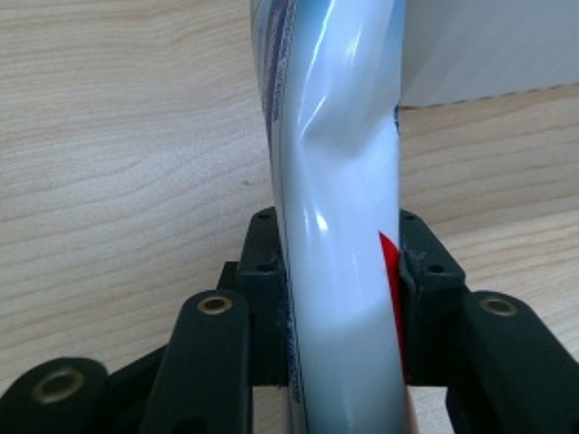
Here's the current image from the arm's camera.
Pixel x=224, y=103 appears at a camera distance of 0.170 metres.
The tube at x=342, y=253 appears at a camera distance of 0.074 metres.
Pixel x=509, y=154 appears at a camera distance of 0.172 metres.
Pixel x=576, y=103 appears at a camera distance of 0.178 metres.
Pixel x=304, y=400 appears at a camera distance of 0.073 metres.
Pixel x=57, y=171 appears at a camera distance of 0.161 metres.
